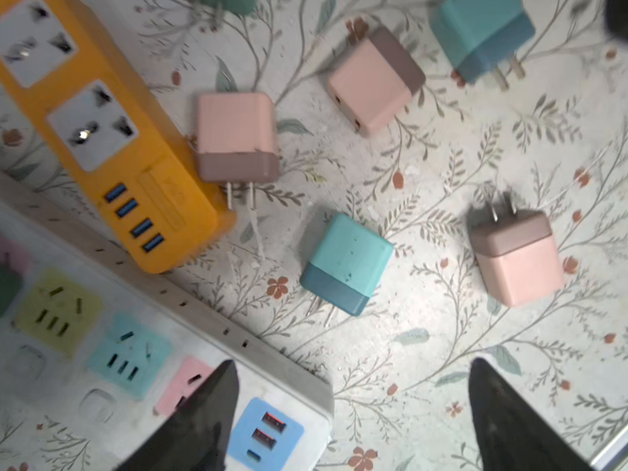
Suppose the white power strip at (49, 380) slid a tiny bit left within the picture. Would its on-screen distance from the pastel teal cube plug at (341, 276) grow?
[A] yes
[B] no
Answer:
A
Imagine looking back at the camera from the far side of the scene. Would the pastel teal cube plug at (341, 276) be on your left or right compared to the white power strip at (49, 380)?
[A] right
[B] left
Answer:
B
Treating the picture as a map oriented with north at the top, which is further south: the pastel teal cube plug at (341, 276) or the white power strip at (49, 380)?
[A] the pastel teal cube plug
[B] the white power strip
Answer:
B
